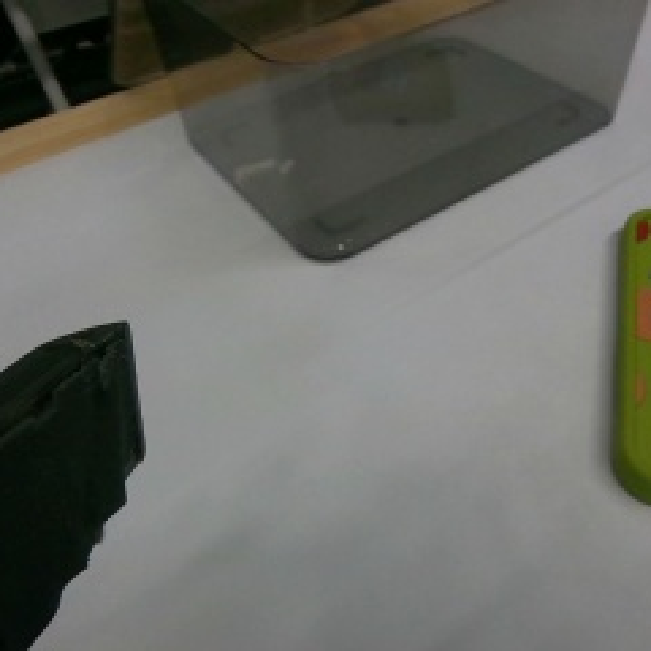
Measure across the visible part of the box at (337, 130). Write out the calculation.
Actual size ≈ 23.3 cm
Edges: (188, 130), (592, 130)
Size in pixels = 592 − 188 = 404 px
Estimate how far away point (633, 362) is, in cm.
22.6
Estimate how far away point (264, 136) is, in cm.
25.5
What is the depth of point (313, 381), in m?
0.24
